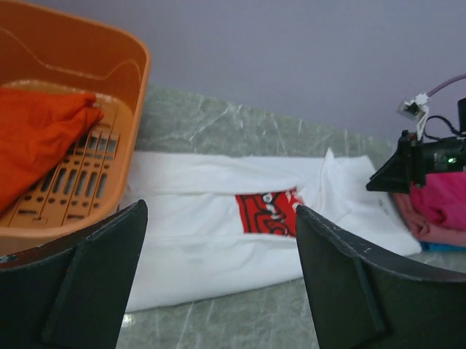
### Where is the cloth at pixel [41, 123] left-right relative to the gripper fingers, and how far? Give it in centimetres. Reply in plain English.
The arm's lateral step to align the jaws with the cloth at pixel [41, 123] is 30 centimetres to the left.

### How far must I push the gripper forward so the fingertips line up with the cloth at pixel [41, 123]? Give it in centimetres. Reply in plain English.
Projected onto the approach axis, the distance from the fingertips to the cloth at pixel [41, 123] comes to 27 centimetres.

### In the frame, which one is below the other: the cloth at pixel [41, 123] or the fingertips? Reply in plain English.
In the frame, the fingertips are below the cloth at pixel [41, 123].

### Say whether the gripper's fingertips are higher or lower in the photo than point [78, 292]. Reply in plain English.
In the photo, the gripper's fingertips appear higher than point [78, 292].

